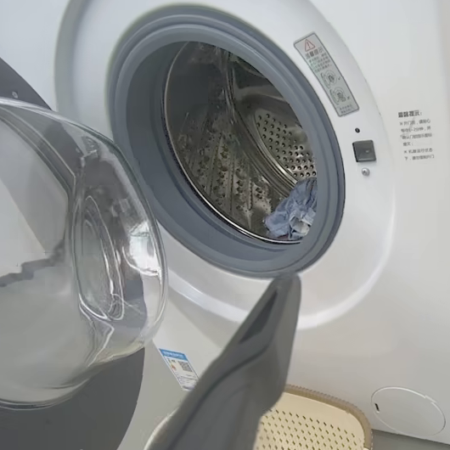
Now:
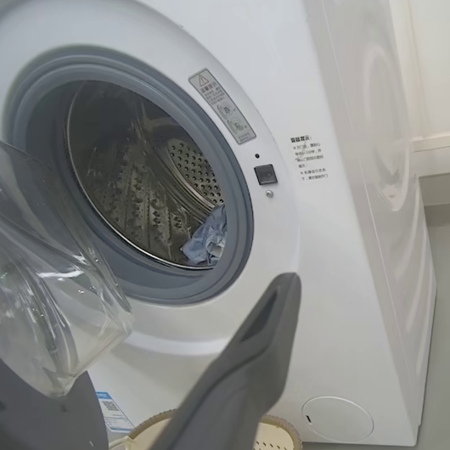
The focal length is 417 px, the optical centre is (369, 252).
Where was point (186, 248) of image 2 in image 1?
[268, 220]
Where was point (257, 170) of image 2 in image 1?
[356, 145]
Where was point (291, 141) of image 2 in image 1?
[399, 116]
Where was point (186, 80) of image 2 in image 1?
[291, 44]
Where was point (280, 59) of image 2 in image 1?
[399, 22]
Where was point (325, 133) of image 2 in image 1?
[437, 109]
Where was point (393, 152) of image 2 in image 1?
out of view
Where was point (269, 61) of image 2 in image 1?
[386, 25]
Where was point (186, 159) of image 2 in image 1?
[271, 130]
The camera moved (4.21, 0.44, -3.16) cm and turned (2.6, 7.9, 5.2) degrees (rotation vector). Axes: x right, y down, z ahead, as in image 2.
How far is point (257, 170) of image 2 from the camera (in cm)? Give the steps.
Match in image 1: (356, 145)
Lens distortion: small
With the camera's turn undone = (356, 145) rotated by (-2.6, -7.9, -5.2) degrees = (289, 168)
Parallax in x = 289 - 257 = 32 px
Pixels from centre = 289 - 369 = -80 px
Depth = (focal length × move right - pixels from centre × move ahead) / parallax = (417 × 4.21 - (-80) × (-3.16)) / 32 = (1755.57 - 252.8) / 32 = 1502.77 / 32 = 47.0 cm
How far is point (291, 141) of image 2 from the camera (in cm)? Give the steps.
Match in image 1: (399, 116)
Lens distortion: small
With the camera's turn undone = (399, 116) rotated by (-2.6, -7.9, -5.2) degrees = (330, 137)
Parallax in x = 330 - 291 = 39 px
Pixels from centre = 330 - 369 = -39 px
Depth = (focal length × move right - pixels from centre × move ahead) / parallax = (417 × 4.21 - (-39) × (-3.16)) / 39 = (1755.57 - 123.24) / 39 = 1632.33 / 39 = 41.9 cm
